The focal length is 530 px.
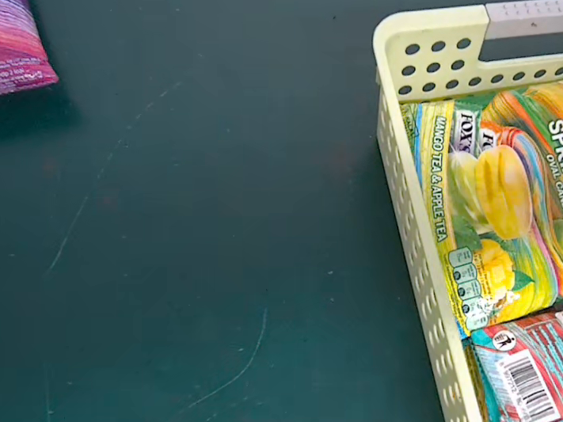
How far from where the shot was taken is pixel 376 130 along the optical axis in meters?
0.34

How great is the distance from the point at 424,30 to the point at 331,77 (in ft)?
0.32

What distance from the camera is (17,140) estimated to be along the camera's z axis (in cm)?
35.5

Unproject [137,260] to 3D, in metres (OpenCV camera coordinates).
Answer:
(-0.073, 0.027, 0.323)

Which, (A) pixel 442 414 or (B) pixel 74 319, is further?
(B) pixel 74 319

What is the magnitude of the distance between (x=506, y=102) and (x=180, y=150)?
0.631 feet

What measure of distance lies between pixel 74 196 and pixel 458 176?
0.21m

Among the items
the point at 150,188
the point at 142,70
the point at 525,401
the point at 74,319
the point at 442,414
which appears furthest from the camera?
the point at 142,70

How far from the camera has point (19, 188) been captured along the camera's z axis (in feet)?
1.13

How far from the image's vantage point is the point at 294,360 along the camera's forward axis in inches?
11.59

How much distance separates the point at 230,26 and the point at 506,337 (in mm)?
253

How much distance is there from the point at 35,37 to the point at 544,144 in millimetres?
292

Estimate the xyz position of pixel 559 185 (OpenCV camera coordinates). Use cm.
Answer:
(15.5, -1.5, 27.4)

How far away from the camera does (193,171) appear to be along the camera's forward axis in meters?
0.34

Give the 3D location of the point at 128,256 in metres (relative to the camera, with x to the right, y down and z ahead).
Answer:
(-0.077, 0.025, 0.324)

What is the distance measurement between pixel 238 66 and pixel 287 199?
3.53 inches

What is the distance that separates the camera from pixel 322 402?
28.5 centimetres

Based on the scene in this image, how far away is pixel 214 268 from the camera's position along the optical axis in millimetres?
318

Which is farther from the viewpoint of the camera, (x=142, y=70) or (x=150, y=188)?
(x=142, y=70)

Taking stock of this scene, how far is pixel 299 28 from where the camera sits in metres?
0.37

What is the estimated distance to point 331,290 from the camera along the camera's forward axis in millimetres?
307

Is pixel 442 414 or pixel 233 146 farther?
pixel 233 146

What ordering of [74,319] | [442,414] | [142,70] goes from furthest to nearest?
1. [142,70]
2. [74,319]
3. [442,414]
